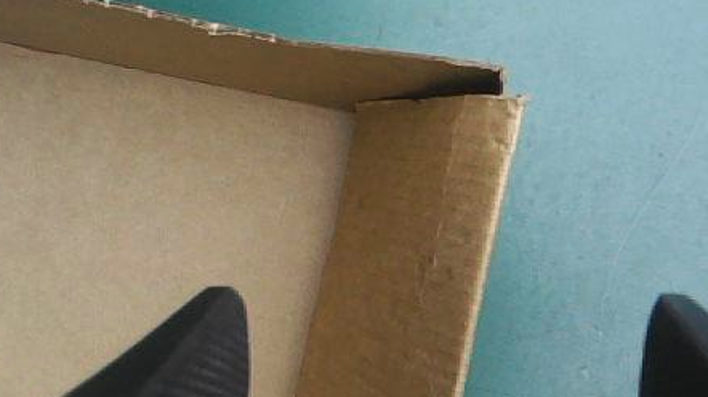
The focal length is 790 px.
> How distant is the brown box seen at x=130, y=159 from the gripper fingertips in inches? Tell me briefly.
My estimate: 8.1 inches.
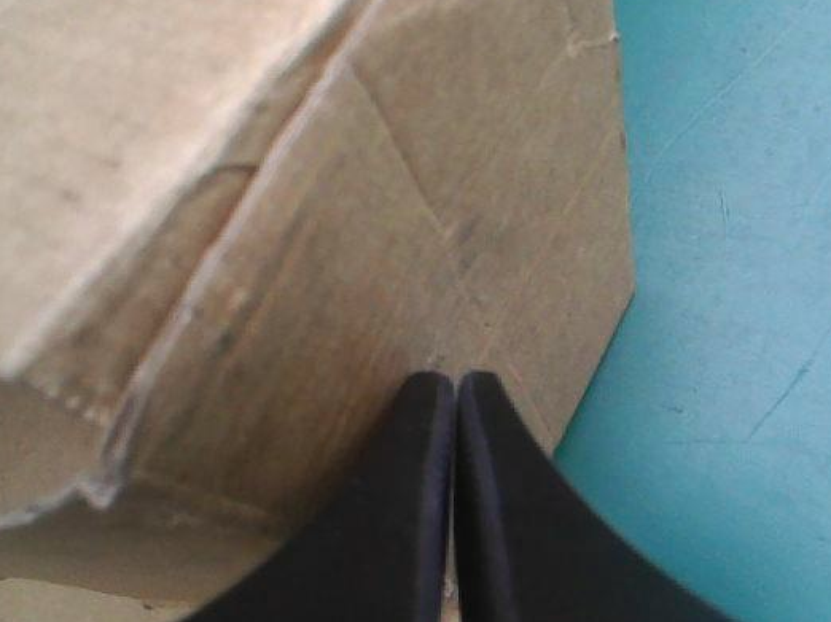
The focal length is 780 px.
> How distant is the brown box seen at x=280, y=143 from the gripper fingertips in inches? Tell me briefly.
My estimate: 2.5 inches.
